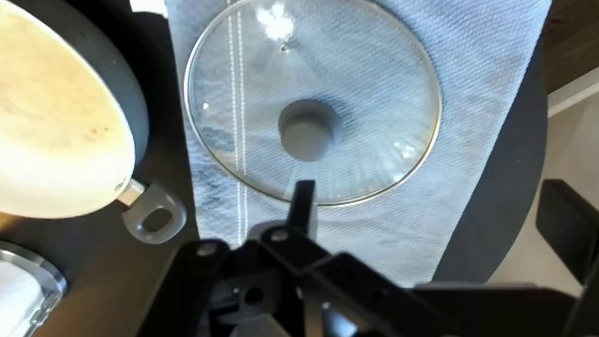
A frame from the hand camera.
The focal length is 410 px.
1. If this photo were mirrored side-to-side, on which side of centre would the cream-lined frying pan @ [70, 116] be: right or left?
right
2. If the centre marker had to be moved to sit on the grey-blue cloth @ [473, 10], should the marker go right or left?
right
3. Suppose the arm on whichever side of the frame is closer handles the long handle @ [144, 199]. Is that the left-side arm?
yes
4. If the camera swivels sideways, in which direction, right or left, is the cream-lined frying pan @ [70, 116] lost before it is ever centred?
right
